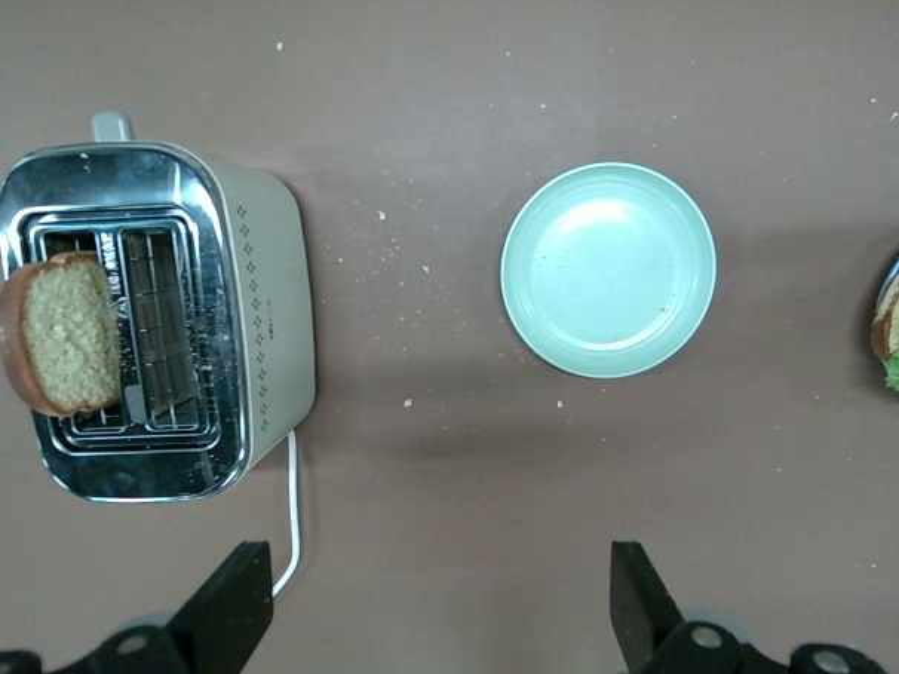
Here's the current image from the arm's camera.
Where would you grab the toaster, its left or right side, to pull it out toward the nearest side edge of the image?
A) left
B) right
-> A)
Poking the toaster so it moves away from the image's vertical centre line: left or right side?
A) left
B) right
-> B)
